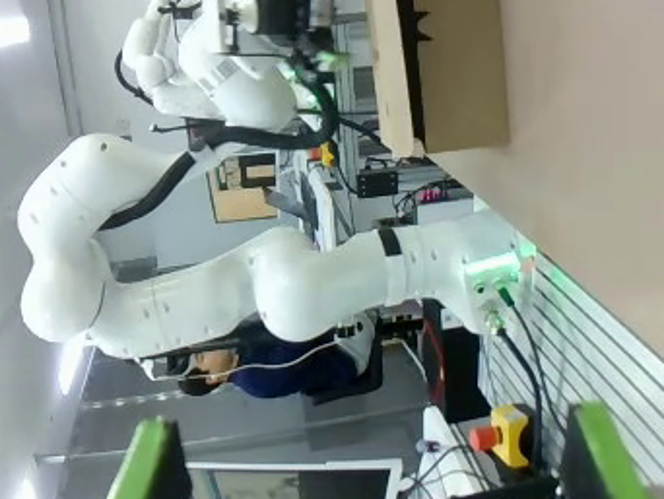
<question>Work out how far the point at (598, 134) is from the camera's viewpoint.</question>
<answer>About 18.9 inches</answer>
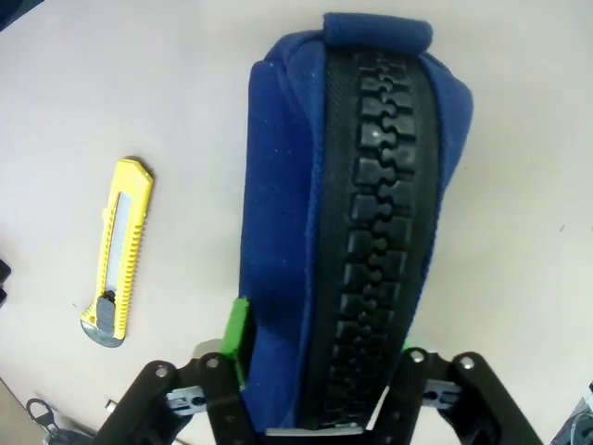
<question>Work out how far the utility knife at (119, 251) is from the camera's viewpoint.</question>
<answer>About 7.2 inches</answer>
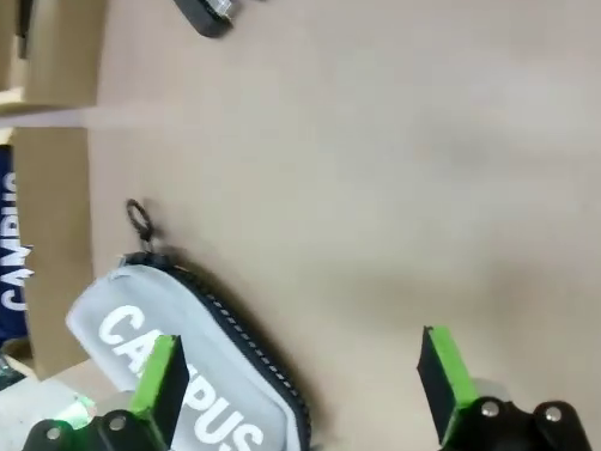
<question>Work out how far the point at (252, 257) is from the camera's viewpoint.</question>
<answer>About 12.8 inches</answer>
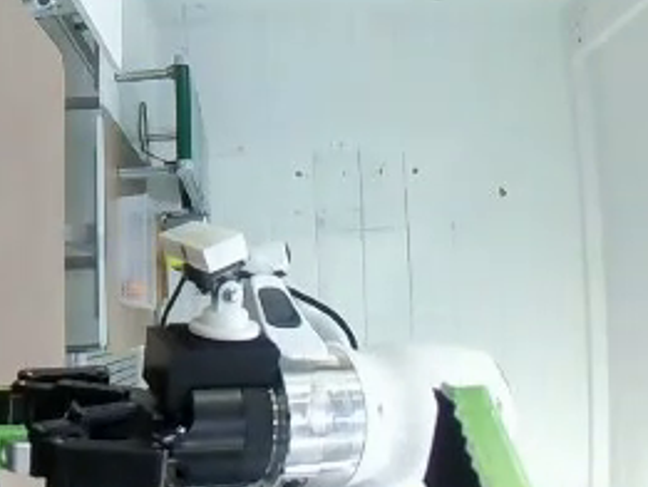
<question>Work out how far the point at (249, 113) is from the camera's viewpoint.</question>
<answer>About 150.6 inches</answer>
